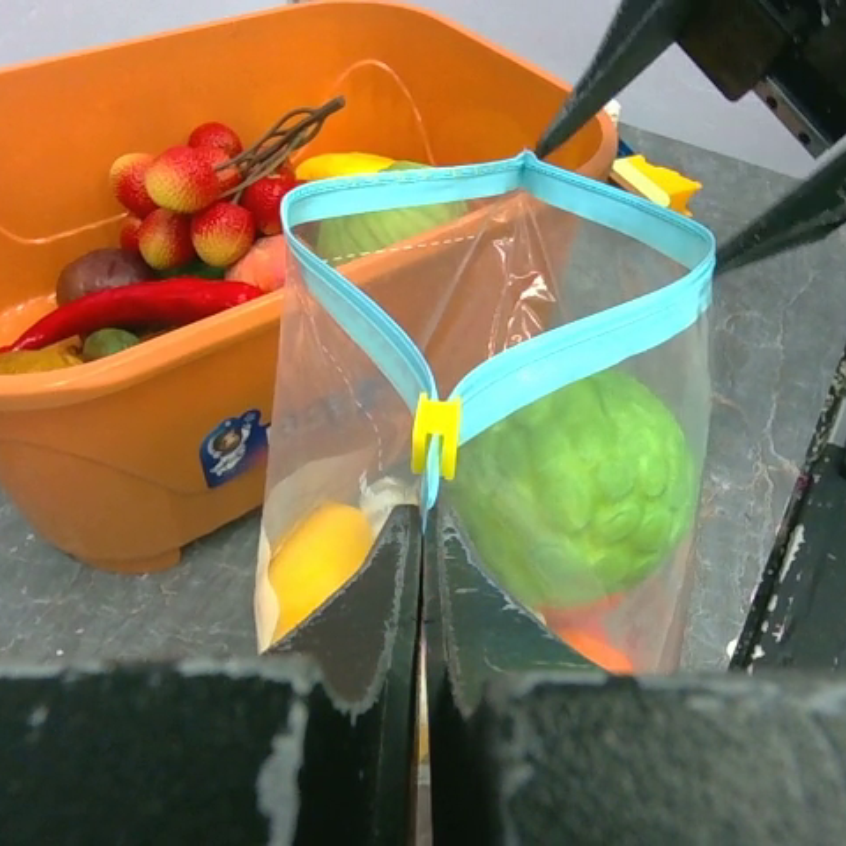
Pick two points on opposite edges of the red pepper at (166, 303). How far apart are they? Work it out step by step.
True size ~ 13.5 cm
Endpoints: (32, 324), (258, 289)
Size in the image = sqrt((258 - 32)**2 + (324 - 289)**2) = 229 px
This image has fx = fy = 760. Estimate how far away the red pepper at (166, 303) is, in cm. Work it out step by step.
Depth = focal length * true size / size in the image = 760 * 13.5 / 229 = 44.8 cm
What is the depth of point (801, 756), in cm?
3.1
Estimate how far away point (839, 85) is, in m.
0.264
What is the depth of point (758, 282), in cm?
61.2
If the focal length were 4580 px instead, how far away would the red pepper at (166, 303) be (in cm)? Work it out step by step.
Depth = focal length * true size / size in the image = 4580 * 13.5 / 229 = 270.0 cm
